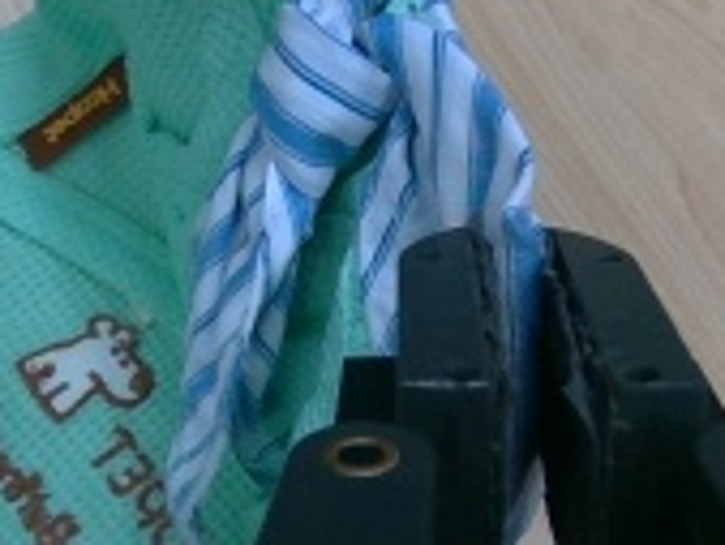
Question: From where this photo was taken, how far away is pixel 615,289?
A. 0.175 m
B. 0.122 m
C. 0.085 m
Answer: C

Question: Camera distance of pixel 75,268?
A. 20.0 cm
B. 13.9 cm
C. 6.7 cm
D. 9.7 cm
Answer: A

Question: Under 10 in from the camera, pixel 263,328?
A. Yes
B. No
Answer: A

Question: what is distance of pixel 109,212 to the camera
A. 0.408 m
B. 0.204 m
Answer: B

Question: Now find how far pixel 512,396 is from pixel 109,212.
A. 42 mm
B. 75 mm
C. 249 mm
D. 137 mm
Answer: D

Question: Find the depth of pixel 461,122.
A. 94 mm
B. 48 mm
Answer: A

